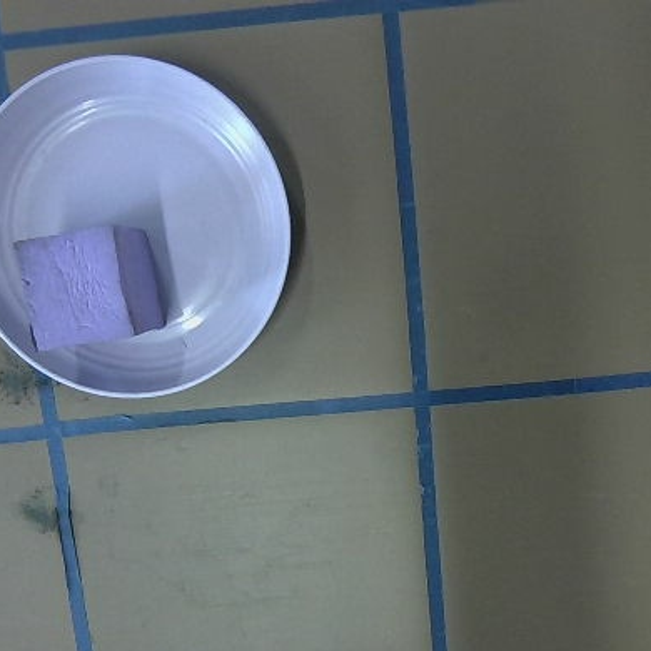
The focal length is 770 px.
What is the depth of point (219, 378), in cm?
49.1
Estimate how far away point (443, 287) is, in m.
0.480
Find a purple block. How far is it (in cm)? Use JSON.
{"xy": [89, 279], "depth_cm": 42.3}
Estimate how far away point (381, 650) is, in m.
0.518
